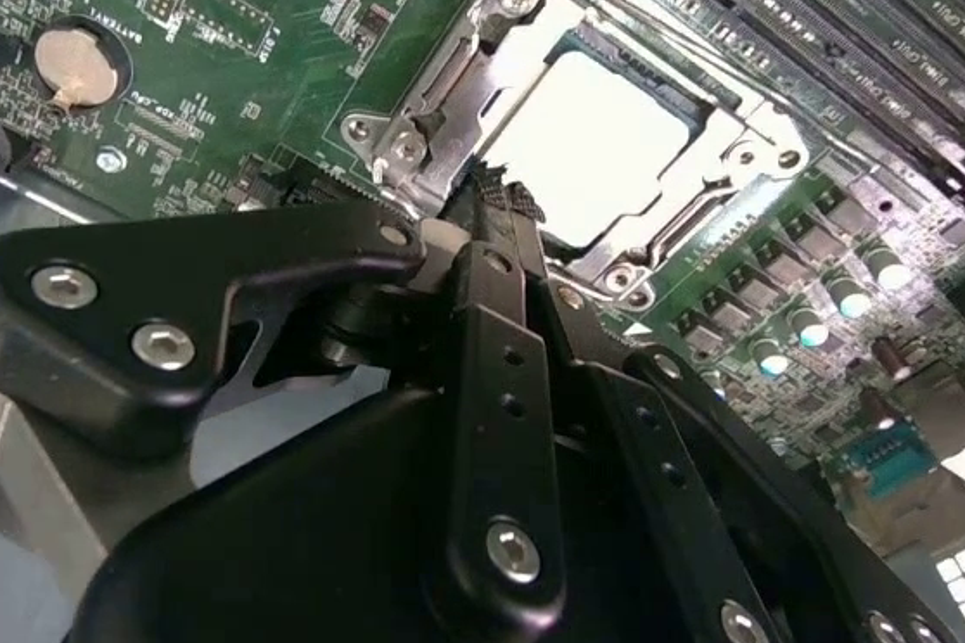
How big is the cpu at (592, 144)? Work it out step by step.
Physical span ≈ 3.8 cm
Endpoints: (543, 209), (637, 87)
Span in the image = √((637 − 543)² + (209 − 87)²) = 154 px
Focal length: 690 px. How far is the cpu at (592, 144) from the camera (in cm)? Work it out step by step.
Distance from the camera = focal length × physical span ÷ span in the image = 690 × 3.8 ÷ 154 = 17.0 cm
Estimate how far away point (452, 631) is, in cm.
5.9
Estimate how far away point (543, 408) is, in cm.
8.5
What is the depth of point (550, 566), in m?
0.063
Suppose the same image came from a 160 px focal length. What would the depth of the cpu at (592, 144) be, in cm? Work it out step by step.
Distance from the camera = focal length × physical span ÷ span in the image = 160 × 3.8 ÷ 154 = 3.9 cm
